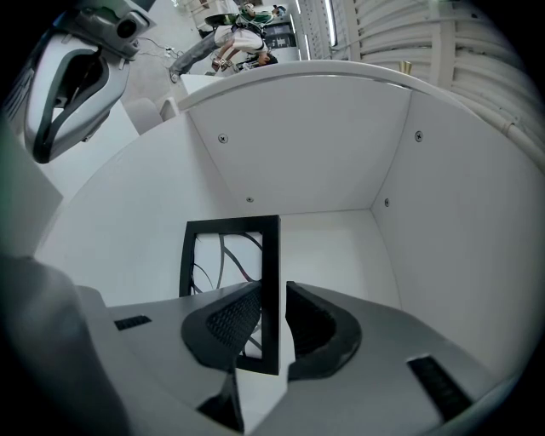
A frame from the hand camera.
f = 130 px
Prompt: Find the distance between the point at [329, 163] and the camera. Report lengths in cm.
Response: Roughly 18.6 centimeters from the viewpoint.

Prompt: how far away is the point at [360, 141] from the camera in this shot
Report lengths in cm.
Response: I'd estimate 15.0 centimeters.

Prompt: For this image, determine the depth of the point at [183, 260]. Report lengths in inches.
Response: Somewhere near 5.0 inches.

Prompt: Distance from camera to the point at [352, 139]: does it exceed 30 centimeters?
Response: No.

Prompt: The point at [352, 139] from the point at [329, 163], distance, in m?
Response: That's roughly 0.050 meters.

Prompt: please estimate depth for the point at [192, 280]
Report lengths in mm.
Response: Around 123 millimeters.

